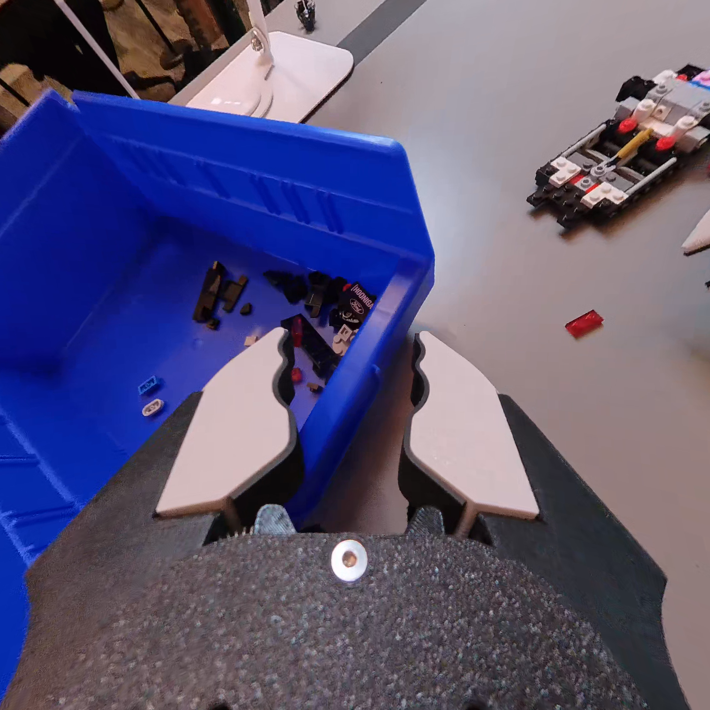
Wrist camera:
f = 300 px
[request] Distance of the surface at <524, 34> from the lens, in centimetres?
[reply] It's roughly 24.7 cm from the lens.
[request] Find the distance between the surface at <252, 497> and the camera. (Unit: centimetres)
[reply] About 6.4 cm from the camera.
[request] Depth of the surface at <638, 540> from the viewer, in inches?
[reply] Depth: 5.2 in.
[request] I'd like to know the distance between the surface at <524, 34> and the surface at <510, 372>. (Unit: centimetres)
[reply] It's about 29.1 cm.
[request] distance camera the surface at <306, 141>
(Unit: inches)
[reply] That's 4.9 in.
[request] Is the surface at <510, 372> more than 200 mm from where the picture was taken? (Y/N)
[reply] N
